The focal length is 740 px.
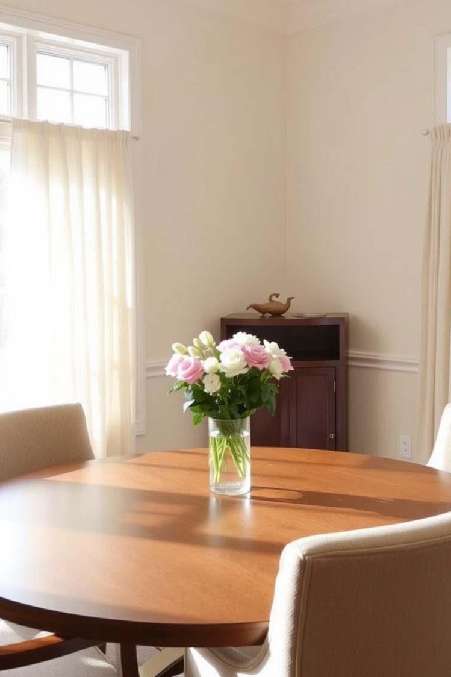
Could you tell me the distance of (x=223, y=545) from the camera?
1.78 metres

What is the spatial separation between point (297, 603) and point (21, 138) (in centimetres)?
264

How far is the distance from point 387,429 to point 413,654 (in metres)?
2.87

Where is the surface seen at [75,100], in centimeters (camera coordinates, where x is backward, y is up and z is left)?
(-364, 118, 75)

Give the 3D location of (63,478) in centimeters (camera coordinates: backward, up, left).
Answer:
(-234, -44, 51)

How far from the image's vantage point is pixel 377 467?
2.47m

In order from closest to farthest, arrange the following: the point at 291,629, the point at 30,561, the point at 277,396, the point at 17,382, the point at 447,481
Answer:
the point at 291,629
the point at 30,561
the point at 447,481
the point at 17,382
the point at 277,396

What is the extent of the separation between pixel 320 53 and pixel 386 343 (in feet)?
5.75

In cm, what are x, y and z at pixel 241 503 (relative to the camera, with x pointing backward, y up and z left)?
(-209, -46, -4)

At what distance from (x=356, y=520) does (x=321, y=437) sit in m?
2.10

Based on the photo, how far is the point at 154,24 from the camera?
3.81 meters

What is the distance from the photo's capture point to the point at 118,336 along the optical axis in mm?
3631

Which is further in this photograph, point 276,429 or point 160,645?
point 276,429

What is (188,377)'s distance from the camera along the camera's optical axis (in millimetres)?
2051

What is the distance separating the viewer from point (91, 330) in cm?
355

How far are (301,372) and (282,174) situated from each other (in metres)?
1.33

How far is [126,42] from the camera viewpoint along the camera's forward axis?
145 inches

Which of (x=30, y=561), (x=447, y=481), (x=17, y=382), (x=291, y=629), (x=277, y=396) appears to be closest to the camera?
(x=291, y=629)

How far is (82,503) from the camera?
6.84 feet

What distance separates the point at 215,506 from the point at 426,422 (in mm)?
2032

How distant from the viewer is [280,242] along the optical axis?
4596 millimetres

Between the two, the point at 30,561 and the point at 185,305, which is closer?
the point at 30,561
